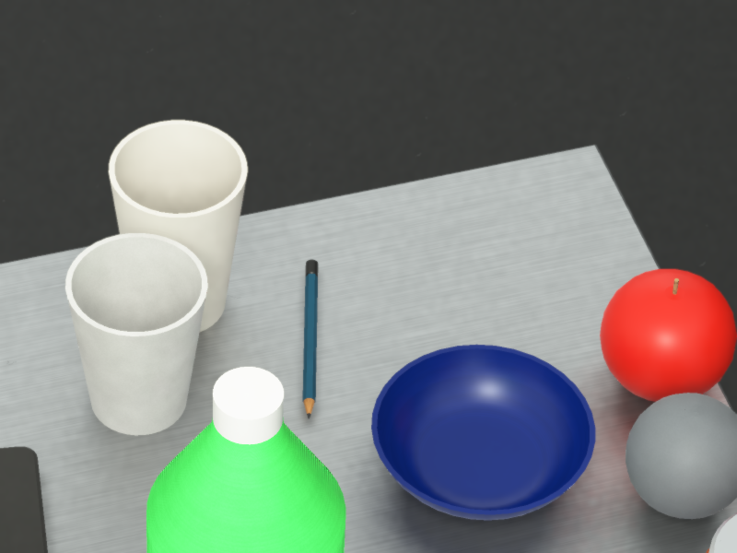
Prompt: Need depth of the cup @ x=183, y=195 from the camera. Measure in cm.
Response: 186

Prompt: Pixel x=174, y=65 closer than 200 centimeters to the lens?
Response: No

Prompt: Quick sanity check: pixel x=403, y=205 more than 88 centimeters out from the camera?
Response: Yes

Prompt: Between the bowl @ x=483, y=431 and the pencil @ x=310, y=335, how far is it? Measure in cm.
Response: 11

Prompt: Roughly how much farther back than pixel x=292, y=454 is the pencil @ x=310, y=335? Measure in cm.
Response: 41

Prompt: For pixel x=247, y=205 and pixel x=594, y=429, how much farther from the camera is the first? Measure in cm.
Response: 145

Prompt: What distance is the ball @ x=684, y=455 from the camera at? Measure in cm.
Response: 174

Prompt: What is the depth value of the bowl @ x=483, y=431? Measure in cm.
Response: 181

